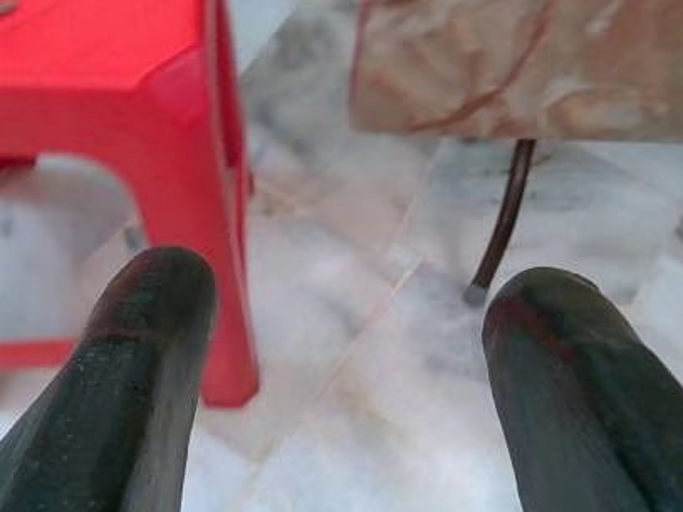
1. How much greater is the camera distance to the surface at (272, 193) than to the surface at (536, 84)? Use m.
0.275
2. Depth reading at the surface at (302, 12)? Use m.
1.117
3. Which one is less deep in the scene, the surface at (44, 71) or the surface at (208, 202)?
surface at (44, 71)
